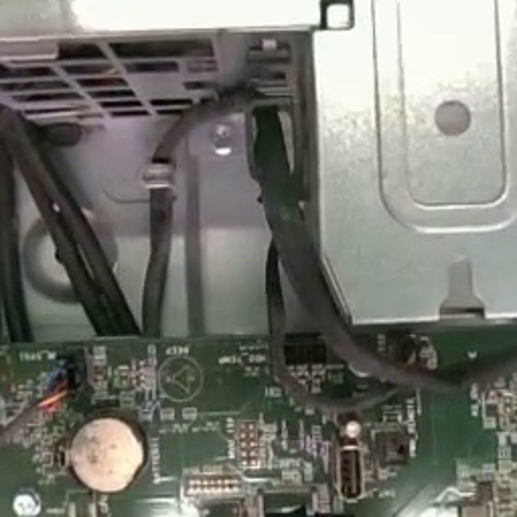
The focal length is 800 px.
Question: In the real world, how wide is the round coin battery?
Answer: roughly 0.8 inches

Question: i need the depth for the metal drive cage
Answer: roughly 5.6 inches

